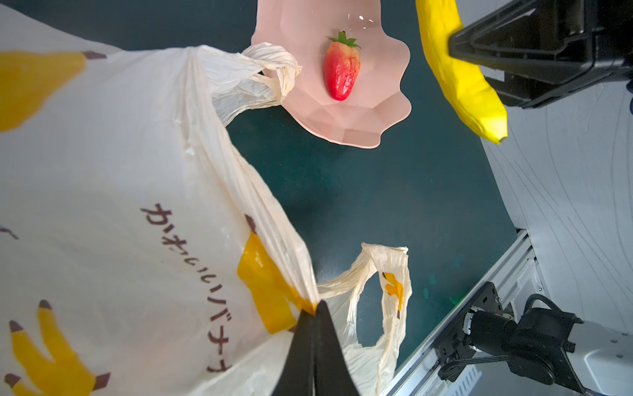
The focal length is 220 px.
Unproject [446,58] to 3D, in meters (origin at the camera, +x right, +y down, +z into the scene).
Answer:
(0.102, -0.097, 0.170)

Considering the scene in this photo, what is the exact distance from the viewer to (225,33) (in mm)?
292

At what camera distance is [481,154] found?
20.62 inches

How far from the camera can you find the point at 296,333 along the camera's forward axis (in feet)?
0.249

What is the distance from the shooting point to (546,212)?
0.506m

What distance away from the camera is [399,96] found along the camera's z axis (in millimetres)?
347

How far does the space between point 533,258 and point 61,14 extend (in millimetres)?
927

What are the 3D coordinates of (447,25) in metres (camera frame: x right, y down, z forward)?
(0.102, -0.120, 0.169)

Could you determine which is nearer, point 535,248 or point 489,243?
point 489,243

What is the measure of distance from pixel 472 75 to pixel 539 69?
1.47 inches

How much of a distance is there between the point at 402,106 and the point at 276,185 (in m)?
0.222

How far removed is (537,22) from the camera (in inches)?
5.92

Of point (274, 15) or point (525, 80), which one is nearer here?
point (525, 80)

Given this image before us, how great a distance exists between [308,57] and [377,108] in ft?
0.421

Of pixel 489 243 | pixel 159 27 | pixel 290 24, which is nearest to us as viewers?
pixel 159 27

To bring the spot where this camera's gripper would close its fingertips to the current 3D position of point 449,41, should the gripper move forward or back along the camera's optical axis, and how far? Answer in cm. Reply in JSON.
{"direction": "forward", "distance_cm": 7.2}

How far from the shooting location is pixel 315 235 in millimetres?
310

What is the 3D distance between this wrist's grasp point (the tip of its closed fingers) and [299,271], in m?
0.020

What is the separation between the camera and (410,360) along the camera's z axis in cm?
34.9

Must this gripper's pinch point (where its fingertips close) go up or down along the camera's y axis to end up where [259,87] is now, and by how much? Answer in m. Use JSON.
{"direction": "up", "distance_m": 0.148}

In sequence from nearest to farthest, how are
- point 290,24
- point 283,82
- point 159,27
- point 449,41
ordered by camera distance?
point 449,41, point 283,82, point 159,27, point 290,24

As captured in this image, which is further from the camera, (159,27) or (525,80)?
(159,27)

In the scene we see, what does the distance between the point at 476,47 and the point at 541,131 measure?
487 mm

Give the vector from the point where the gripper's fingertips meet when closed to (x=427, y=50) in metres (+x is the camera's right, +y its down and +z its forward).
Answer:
(0.093, -0.160, 0.087)

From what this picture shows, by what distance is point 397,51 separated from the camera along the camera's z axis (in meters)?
0.352

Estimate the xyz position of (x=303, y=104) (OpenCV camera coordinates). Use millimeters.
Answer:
(-15, -114, 306)

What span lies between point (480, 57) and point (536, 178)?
520 mm
